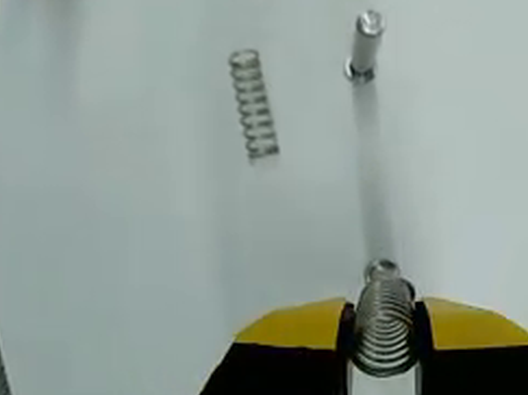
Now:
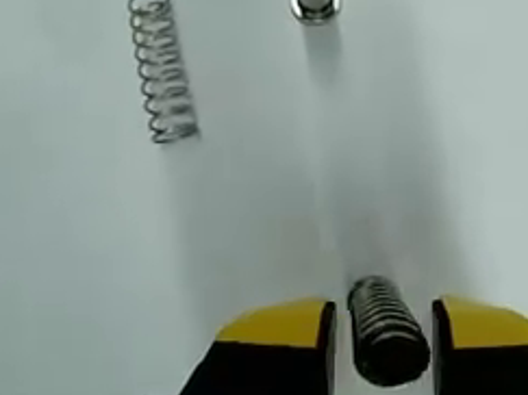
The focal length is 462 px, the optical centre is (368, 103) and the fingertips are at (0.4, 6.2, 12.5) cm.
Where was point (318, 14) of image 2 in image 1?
[362, 76]
